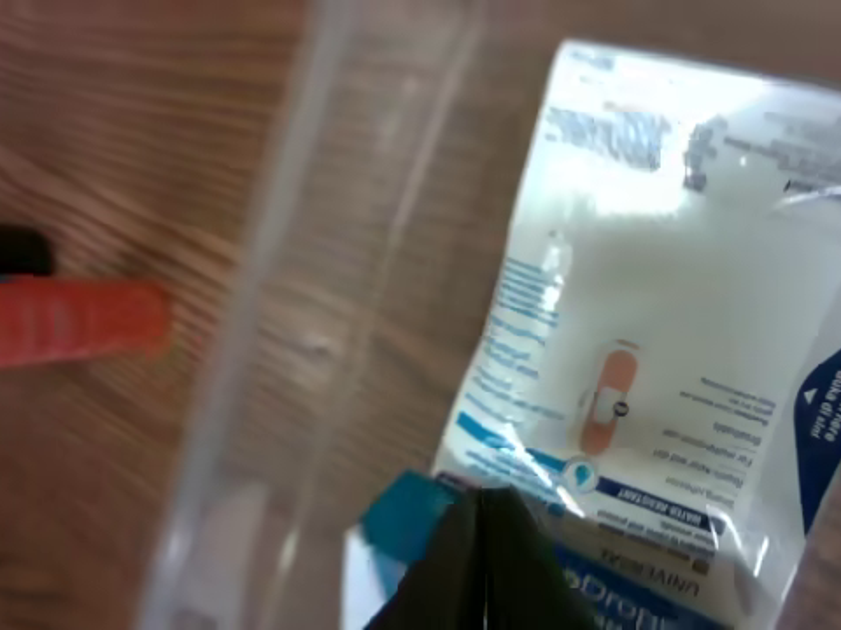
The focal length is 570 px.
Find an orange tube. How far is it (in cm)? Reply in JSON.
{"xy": [20, 321], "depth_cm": 16.4}
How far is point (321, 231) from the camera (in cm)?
19.0
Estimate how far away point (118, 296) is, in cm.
19.5
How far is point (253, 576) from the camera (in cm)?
20.4
